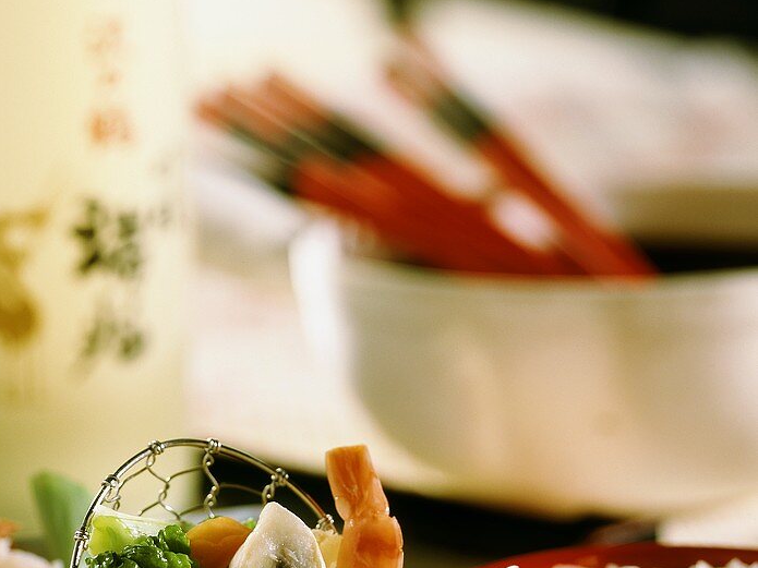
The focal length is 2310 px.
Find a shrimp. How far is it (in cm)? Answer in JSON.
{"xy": [363, 535], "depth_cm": 62.2}
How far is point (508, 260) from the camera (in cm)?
90.0
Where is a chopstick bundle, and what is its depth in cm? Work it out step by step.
Position in the image: (368, 184)
Endpoints: (209, 98), (574, 270)
Span in pixels = sqrt((574 - 209)^2 + (270 - 98)^2) = 403 px
Physical span: about 16.1 cm
Distance from the camera = focal length * physical span / span in pixels = 2310 * 16.1 / 403 = 92.3 cm
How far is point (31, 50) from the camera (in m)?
0.82
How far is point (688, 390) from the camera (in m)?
0.83
